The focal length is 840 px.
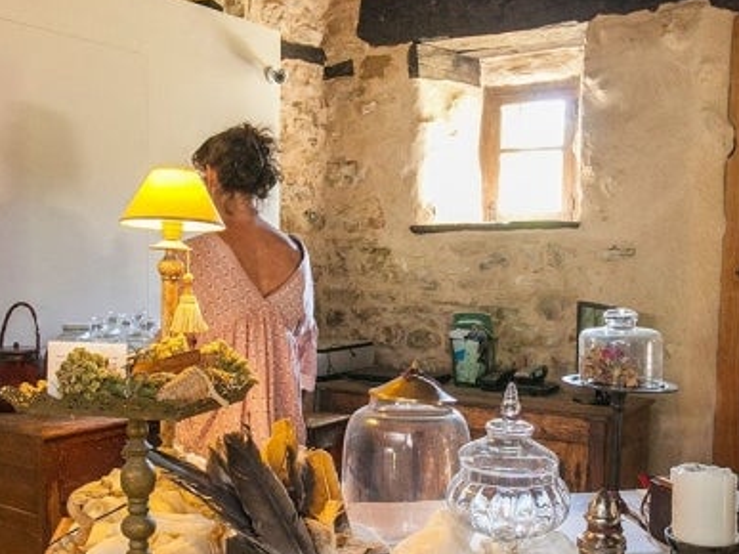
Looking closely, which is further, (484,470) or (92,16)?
(92,16)

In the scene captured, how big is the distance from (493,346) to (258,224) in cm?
180

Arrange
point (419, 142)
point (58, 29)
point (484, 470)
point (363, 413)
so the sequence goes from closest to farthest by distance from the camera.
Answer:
point (484, 470) < point (363, 413) < point (58, 29) < point (419, 142)

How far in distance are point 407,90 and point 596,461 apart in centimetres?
227

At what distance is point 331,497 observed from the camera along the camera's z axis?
1.72 meters

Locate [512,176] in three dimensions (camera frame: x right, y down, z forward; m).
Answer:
(0.79, -0.55, 4.73)

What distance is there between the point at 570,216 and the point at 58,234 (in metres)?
2.58

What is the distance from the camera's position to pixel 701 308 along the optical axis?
12.8ft

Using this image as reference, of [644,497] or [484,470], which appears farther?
[644,497]

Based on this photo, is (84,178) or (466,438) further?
(84,178)

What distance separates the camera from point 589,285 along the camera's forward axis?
4219 mm

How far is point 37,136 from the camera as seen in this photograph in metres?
3.27

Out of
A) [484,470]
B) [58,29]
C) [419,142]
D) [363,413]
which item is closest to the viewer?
[484,470]

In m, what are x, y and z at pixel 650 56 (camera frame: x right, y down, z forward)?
(1.30, -1.02, 4.01)

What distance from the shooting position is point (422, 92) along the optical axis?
469 cm

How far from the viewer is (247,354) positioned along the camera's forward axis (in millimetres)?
2928

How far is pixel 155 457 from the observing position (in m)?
1.49

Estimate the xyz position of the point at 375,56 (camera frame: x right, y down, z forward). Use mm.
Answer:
(27, -1242, 4822)

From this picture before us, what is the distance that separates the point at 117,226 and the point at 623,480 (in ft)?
7.98

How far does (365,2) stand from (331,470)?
11.7 feet

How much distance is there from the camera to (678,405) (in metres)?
3.92

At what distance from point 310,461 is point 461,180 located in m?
3.23

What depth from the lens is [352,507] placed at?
2.17m
